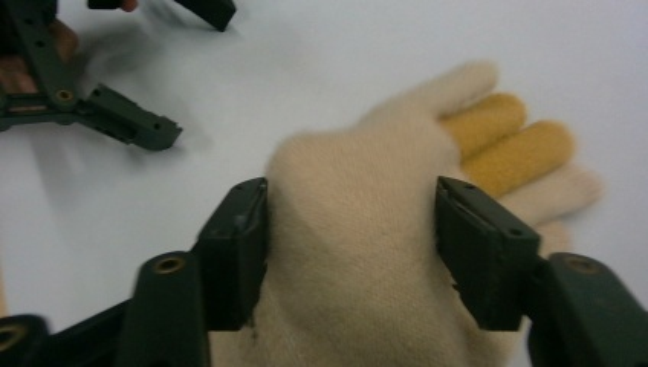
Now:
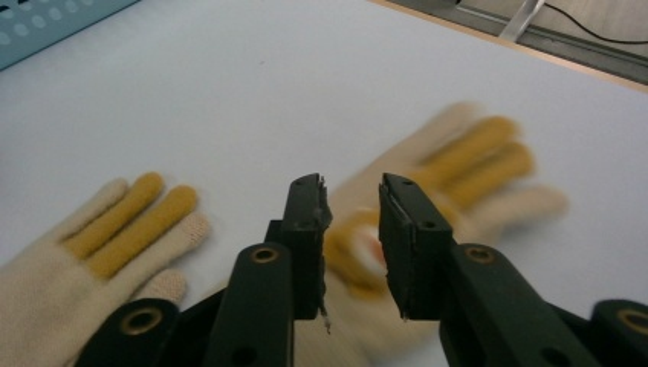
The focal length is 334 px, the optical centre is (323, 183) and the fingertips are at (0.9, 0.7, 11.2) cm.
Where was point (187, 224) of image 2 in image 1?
[571, 173]
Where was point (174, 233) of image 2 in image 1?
[560, 181]
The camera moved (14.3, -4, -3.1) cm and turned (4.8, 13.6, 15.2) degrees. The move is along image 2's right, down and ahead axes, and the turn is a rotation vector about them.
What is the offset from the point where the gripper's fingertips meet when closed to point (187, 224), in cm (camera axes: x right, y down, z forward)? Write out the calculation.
Match in image 1: (571, 173)
Lens distortion: small
Without the rotation = (571, 173) rotated by (-4.8, -13.6, -15.2) degrees = (458, 154)
Parallax in x = 458 - 187 = 271 px
Pixels from centre = 458 - 323 = 135 px
Depth = (focal length * move right - pixels from centre * move ahead) / parallax = (334 * 14.3 - 135 * (-3.1)) / 271 = (4776.2 - (-418.5)) / 271 = 5194.7 / 271 = 19.2 cm
Right of the camera = (x - centre x) * depth / focal length = (187 - 323) * 19.2 / 334 = -7.8 cm
Down from the camera = (y - centre y) * depth / focal length = (224 - 183) * 19.2 / 334 = 2.4 cm
Offset = (right, down, depth) - fingertips = (-7.8, 2.4, 19.2) - (0.9, 0.7, 11.2) = (-8.7, 1.7, 8.0) cm
Between the fingers? no
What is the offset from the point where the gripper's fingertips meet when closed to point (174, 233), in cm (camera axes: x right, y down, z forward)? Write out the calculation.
Match in image 1: (560, 181)
Lens distortion: small
Without the rotation = (560, 181) rotated by (-4.8, -13.6, -15.2) degrees = (452, 163)
Parallax in x = 452 - 174 = 278 px
Pixels from centre = 452 - 323 = 129 px
Depth = (focal length * move right - pixels from centre * move ahead) / parallax = (334 * 14.3 - 129 * (-3.1)) / 278 = (4776.2 - (-399.9)) / 278 = 5176.1 / 278 = 18.6 cm
Right of the camera = (x - centre x) * depth / focal length = (174 - 323) * 18.6 / 334 = -8.3 cm
Down from the camera = (y - centre y) * depth / focal length = (233 - 183) * 18.6 / 334 = 2.8 cm
Offset = (right, down, depth) - fingertips = (-8.3, 2.8, 18.6) - (0.9, 0.7, 11.2) = (-9.2, 2.1, 7.4) cm
Between the fingers? no
